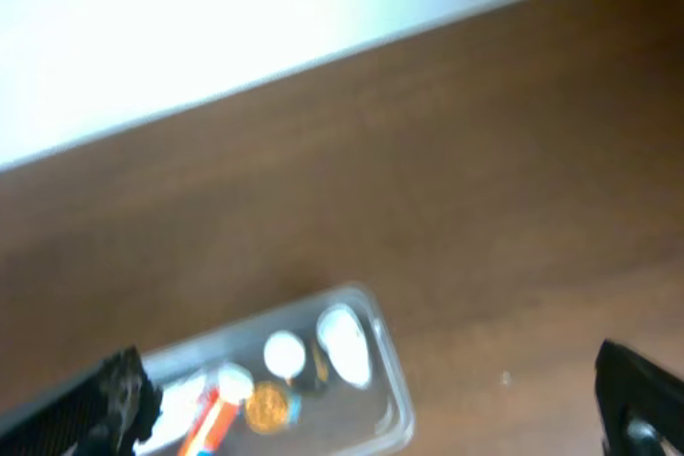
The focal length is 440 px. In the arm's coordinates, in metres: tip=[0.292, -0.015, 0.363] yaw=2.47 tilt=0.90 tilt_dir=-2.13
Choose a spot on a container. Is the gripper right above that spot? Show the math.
Container: at (354, 421)
Going straight down, the gripper lands at: (408, 417)
Offset right in the picture ≈ -0.054 m
Offset up in the picture ≈ -0.005 m
Picture right, in the arm's axes = (cos(yaw), sin(yaw)) = (cos(2.47), sin(2.47)) = (-0.783, 0.622)
Picture up, in the arm's axes = (-sin(yaw), cos(yaw)) = (-0.622, -0.783)
Move = offset right * picture right + offset up * picture up = -0.054 * (-0.783, 0.622) + (-0.005) * (-0.622, -0.783) = (0.045, -0.030) m
Goal = tip + move = (0.292, -0.015) + (0.045, -0.030) = (0.337, -0.045) m
Length of the move = sqrt(0.045^2 + (-0.030)^2) = 0.054 m
Lined up (within 0.02 m)? 0.054 >= 0.02, so no
